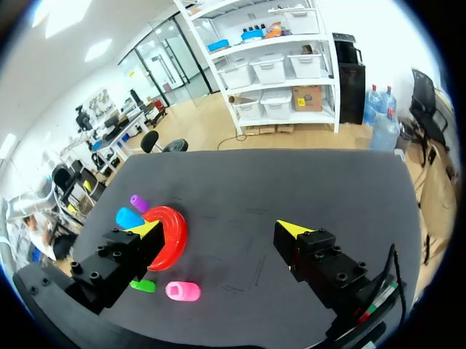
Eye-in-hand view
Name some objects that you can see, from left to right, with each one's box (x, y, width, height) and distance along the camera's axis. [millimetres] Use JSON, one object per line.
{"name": "green plastic object", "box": [130, 280, 27, 13], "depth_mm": 220}
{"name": "black office chair", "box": [141, 130, 48, 23], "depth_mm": 1350}
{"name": "red plate", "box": [142, 206, 45, 65], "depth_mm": 313}
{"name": "pink cup", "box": [165, 281, 36, 21], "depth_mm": 187}
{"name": "white storage bin", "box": [218, 59, 35, 30], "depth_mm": 1188}
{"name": "white shelf", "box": [226, 70, 109, 25], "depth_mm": 1047}
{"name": "white storage bin", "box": [234, 91, 30, 29], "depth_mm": 1455}
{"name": "white shelf", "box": [238, 100, 97, 27], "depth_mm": 1200}
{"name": "white storage bin", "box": [250, 53, 35, 31], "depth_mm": 1019}
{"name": "cardboard box", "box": [259, 125, 17, 10], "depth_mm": 1515}
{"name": "white storage bin", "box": [261, 89, 31, 30], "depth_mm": 1269}
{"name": "cardboard box", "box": [277, 124, 17, 9], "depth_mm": 1466}
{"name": "white storage bin", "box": [288, 52, 33, 27], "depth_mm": 909}
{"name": "cardboard box", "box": [293, 86, 30, 25], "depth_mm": 1213}

